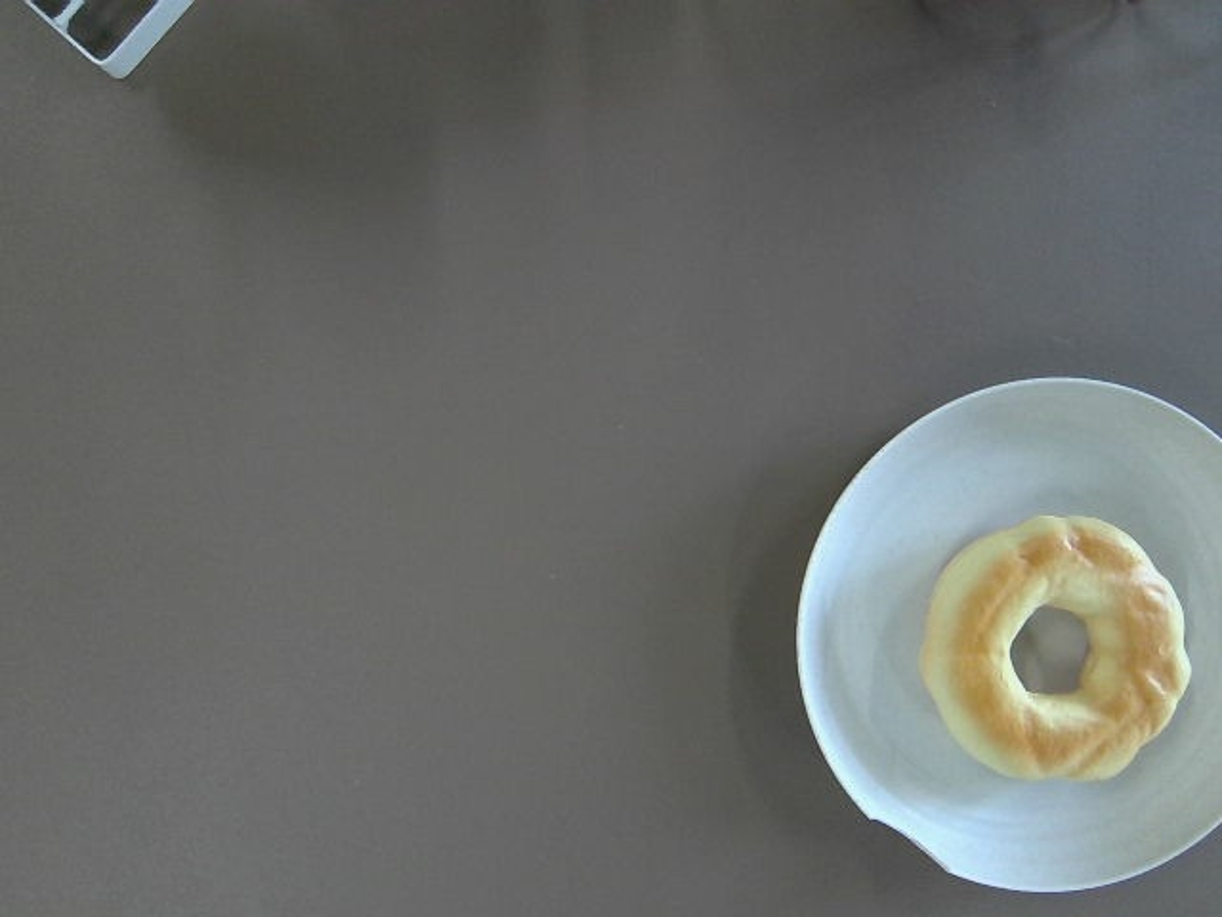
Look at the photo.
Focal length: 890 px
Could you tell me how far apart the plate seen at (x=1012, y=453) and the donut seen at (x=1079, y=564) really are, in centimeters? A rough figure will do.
~5 cm.
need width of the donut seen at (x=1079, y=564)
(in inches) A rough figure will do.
~4 in.
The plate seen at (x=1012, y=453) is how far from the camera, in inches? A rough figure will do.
~14 in.
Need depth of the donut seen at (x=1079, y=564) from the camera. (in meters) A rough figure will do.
~0.34 m.
